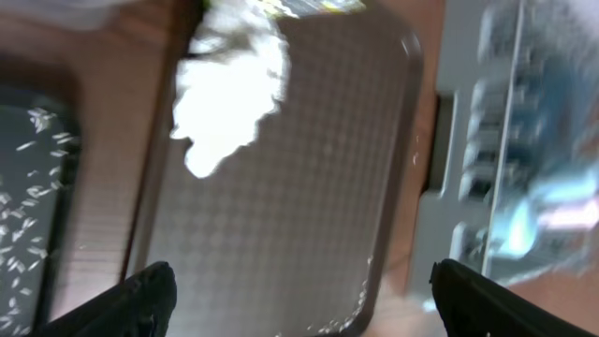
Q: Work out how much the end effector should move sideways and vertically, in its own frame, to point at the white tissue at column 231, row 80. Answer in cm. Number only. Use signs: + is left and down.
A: +6.2, -2.3
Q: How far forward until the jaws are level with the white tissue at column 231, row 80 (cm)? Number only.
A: 20.7
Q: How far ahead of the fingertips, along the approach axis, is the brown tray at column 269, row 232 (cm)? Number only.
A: 17.7
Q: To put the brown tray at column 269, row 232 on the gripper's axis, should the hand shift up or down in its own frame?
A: down
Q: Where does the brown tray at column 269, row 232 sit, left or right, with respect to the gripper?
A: left
